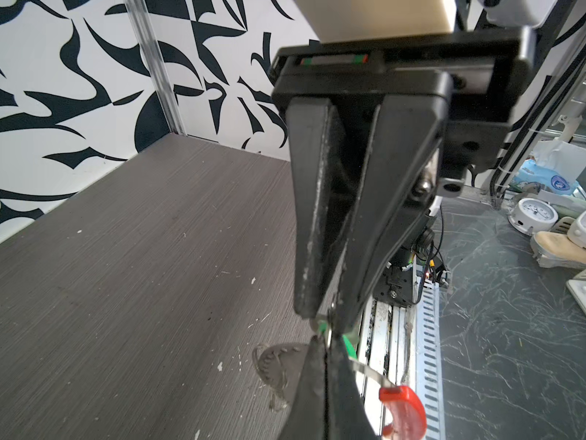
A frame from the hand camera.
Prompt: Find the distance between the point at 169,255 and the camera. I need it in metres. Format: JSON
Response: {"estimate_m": 0.528}

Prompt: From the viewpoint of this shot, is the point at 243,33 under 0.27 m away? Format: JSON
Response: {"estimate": false}

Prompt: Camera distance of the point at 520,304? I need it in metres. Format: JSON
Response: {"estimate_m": 0.411}

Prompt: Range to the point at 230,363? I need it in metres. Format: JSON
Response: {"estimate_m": 0.388}

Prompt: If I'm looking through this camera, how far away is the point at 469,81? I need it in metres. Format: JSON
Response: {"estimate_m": 0.076}

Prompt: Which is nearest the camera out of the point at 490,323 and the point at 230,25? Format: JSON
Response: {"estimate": "point at 490,323"}

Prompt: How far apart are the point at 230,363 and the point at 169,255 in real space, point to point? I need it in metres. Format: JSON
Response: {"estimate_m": 0.246}

